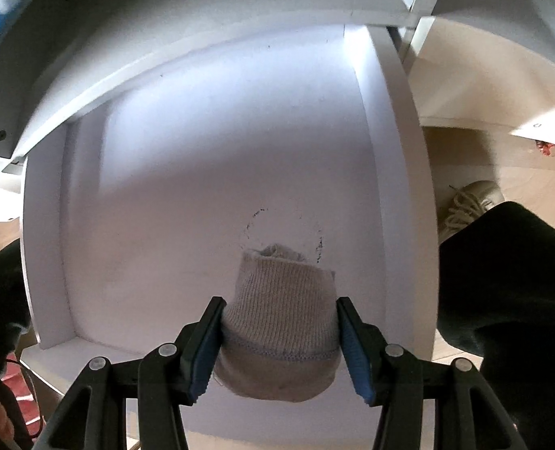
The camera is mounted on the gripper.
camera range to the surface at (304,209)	21.8cm
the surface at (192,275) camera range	23.4cm
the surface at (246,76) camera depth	23.5cm
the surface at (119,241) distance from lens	25.1cm
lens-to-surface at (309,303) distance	10.0cm
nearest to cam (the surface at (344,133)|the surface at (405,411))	the surface at (405,411)
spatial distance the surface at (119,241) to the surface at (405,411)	30.4cm
